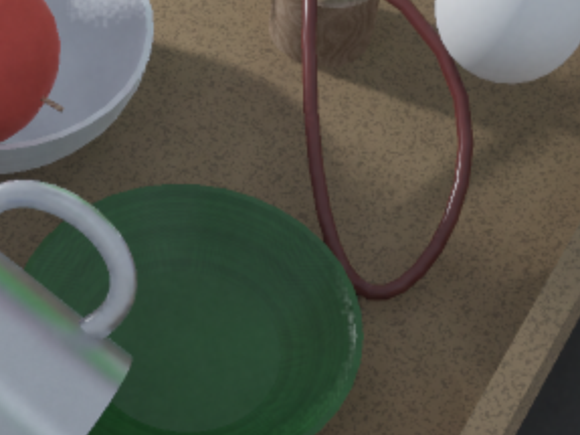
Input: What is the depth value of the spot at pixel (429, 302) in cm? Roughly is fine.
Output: Somewhere near 77 cm.
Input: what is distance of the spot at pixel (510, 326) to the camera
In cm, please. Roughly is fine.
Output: That's 77 cm.
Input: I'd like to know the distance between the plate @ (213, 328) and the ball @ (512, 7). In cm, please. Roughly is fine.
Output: 19 cm or so.
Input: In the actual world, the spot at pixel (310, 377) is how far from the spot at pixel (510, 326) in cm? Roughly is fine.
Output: They're about 10 cm apart.
